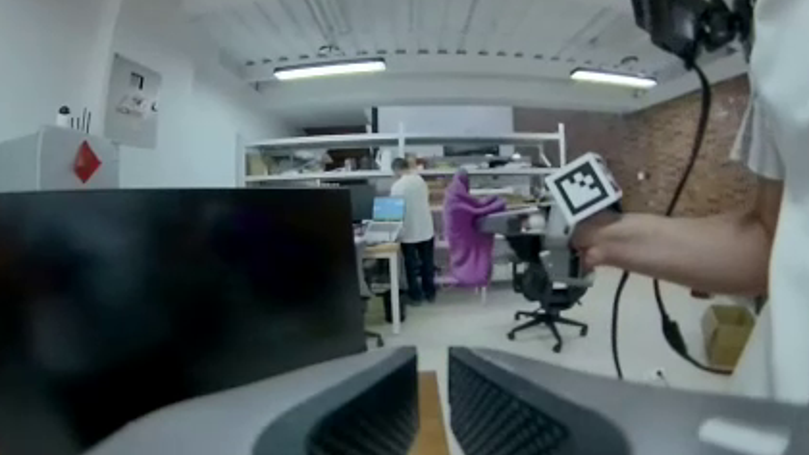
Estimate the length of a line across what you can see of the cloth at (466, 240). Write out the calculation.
True span ≈ 13.2 cm
Edges: (457, 284), (476, 197)
Apparent span = √((476 - 457)² + (284 - 197)²) = 89 px
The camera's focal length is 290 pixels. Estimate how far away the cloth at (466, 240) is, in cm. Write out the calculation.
Depth = focal length · true span / apparent span = 290 · 13.2 / 89 = 43.0 cm
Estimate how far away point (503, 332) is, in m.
2.03
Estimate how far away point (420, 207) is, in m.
2.55
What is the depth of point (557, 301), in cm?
173.6
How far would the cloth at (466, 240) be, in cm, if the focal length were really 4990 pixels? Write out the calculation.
Depth = focal length · true span / apparent span = 4990 · 13.2 / 89 = 740.1 cm
